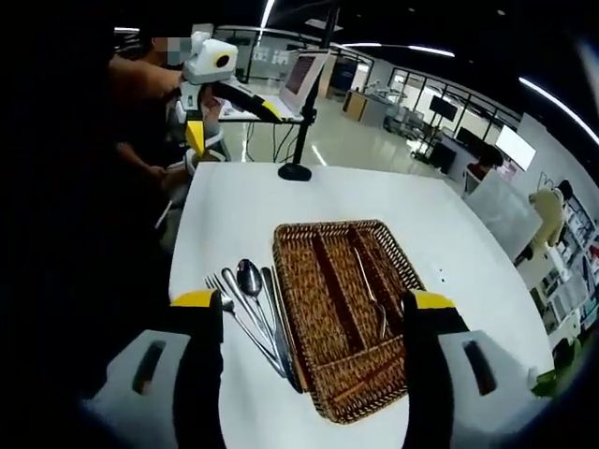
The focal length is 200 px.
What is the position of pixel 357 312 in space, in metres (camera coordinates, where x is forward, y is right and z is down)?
(0.306, 0.083, 0.183)

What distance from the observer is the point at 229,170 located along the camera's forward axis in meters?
0.55

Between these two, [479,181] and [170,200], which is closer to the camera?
[170,200]

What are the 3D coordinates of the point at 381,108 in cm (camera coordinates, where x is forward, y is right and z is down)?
(449.1, 188.0, -264.4)

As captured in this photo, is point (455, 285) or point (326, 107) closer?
point (455, 285)

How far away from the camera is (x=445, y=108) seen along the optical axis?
3076 mm

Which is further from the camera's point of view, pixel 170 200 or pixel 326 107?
pixel 326 107

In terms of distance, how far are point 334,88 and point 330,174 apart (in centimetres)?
628.8

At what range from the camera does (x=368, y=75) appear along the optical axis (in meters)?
5.33

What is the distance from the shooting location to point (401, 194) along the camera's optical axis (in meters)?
0.68

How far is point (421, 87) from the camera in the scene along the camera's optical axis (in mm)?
4710

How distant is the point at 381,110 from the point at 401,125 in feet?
2.47

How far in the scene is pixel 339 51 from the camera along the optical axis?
5078 mm

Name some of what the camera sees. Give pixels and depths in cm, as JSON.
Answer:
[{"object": "spoon", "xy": [249, 277], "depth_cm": 30.2}, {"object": "dark-handled knife", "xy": [279, 330], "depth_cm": 26.2}, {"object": "brown woven tray", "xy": [349, 309], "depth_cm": 27.2}, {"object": "white table", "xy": [234, 210], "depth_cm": 43.7}, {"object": "fork", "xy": [216, 283], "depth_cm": 29.6}]

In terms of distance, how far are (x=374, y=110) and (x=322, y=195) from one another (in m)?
4.98

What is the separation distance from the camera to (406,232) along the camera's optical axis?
20.47 inches

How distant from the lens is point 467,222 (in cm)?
67.6

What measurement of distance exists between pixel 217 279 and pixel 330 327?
0.21 meters
